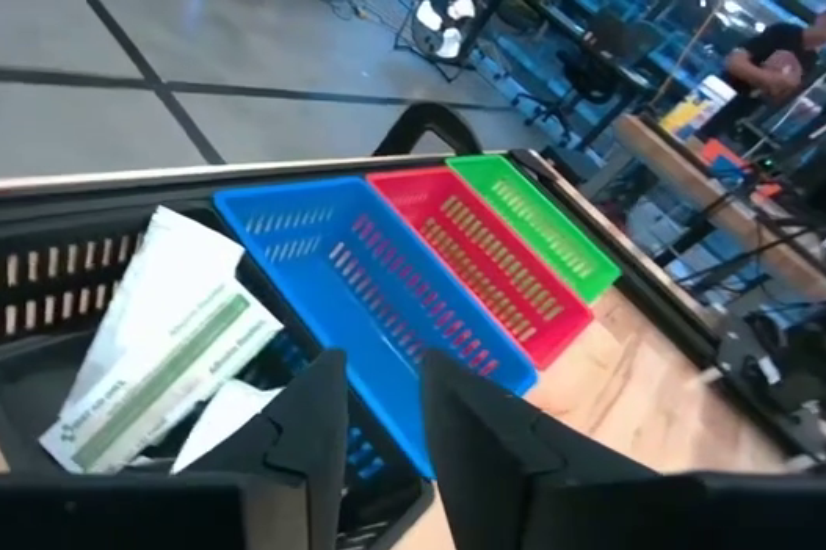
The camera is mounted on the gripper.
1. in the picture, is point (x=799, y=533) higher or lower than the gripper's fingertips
lower
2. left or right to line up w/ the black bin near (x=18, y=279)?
left
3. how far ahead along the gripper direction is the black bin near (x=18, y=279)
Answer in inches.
~2.8 inches
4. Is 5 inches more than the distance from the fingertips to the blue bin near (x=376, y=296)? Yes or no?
no
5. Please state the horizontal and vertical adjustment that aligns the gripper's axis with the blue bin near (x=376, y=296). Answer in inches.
right by 0.5 inches / down by 2.2 inches
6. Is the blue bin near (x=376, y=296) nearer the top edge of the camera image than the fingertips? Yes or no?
yes
